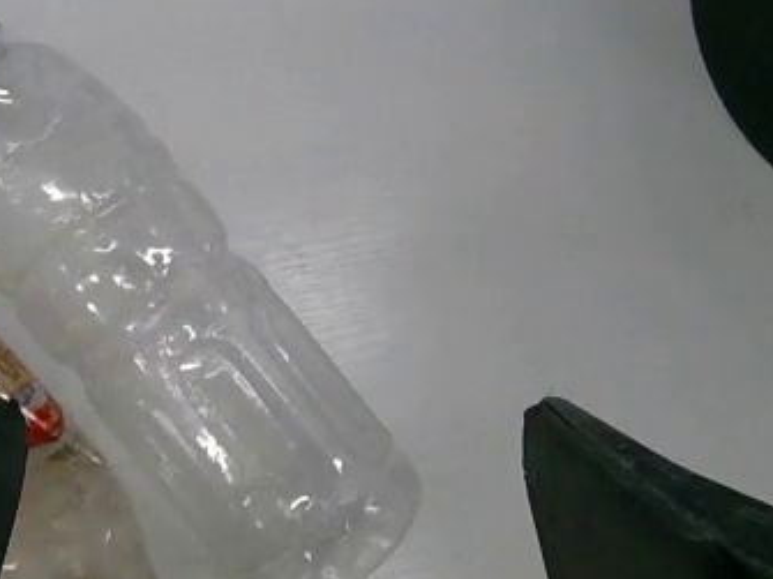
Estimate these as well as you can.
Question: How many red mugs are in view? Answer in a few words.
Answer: No red mugs

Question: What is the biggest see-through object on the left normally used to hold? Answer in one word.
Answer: Drinks

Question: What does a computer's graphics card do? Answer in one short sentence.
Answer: It produces the images that are shown on the screen.

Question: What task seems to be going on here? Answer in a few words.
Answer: Picking up or sorting empty packaging

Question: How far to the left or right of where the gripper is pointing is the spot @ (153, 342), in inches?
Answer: 1.4 in to the left

